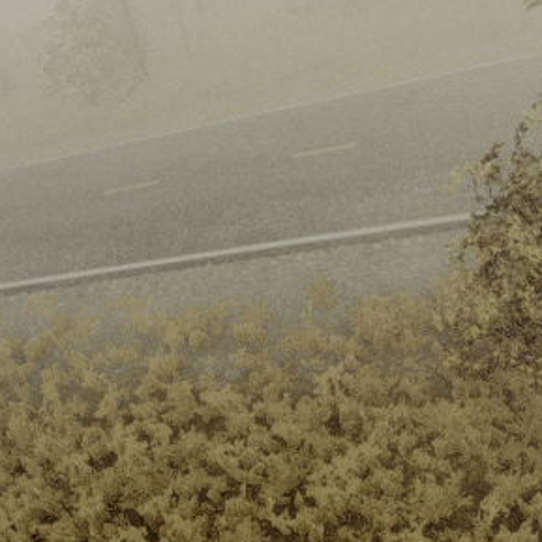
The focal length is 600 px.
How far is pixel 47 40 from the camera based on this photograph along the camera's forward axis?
23813 millimetres

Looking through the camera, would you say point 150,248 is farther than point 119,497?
Yes

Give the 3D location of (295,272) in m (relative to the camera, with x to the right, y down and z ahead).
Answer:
(0.39, 0.08, 11.73)

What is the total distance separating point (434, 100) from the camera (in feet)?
53.4

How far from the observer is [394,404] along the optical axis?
29.1 ft

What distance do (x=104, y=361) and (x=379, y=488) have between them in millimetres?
5361

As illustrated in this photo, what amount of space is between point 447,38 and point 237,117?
22.1 ft

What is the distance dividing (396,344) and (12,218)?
1129cm

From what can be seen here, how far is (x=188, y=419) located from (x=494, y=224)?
508cm

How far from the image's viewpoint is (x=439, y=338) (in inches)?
379

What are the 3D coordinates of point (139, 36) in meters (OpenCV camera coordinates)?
(-5.55, -9.52, 25.32)

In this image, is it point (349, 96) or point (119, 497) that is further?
point (349, 96)

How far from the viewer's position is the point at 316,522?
7.38 m

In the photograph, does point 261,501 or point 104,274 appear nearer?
point 261,501

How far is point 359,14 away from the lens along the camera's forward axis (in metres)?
24.9

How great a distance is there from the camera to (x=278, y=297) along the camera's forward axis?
11.2 m

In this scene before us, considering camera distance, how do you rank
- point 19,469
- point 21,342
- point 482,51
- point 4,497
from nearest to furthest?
point 4,497, point 19,469, point 21,342, point 482,51

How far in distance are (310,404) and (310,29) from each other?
19.0m

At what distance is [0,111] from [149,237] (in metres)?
15.7

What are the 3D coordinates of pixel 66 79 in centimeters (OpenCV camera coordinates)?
(-808, -740, 2343)

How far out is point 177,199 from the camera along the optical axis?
577 inches

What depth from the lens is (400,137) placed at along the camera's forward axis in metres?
14.9

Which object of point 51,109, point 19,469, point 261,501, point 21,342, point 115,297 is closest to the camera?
point 261,501
